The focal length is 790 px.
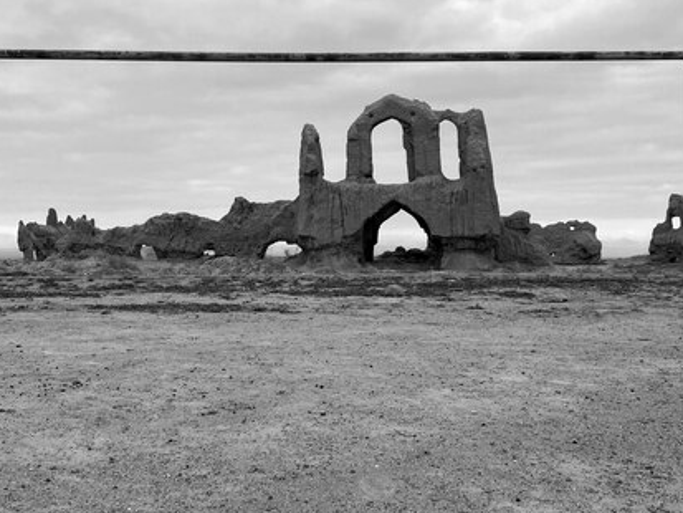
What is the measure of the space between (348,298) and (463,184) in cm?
1882

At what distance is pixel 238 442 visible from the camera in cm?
536

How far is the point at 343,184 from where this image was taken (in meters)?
37.8

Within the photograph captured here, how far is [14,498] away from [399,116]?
35296mm

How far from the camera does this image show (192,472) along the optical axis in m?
4.68

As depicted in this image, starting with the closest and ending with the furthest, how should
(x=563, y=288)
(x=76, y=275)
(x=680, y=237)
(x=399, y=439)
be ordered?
(x=399, y=439)
(x=563, y=288)
(x=76, y=275)
(x=680, y=237)

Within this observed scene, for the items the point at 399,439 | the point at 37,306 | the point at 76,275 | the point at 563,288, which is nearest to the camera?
the point at 399,439

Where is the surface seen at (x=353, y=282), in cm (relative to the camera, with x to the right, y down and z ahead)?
(40, 92, 2857)

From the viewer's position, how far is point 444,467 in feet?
15.9

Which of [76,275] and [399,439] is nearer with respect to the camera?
[399,439]

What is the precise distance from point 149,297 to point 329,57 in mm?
10518

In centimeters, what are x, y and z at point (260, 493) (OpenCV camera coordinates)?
(-44, 129, 432)

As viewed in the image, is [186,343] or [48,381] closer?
[48,381]

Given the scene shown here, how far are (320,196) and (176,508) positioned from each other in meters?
33.9

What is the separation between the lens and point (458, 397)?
6996 millimetres

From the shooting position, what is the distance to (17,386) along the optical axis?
7275 mm

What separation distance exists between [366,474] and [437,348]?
18.6ft

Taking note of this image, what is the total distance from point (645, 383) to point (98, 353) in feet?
19.9

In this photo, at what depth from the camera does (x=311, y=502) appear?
421cm

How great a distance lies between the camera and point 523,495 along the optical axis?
440 centimetres

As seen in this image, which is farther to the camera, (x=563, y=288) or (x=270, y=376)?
(x=563, y=288)

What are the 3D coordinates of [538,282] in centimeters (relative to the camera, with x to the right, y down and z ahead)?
(698, 91, 2876)

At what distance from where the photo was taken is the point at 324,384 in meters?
7.52
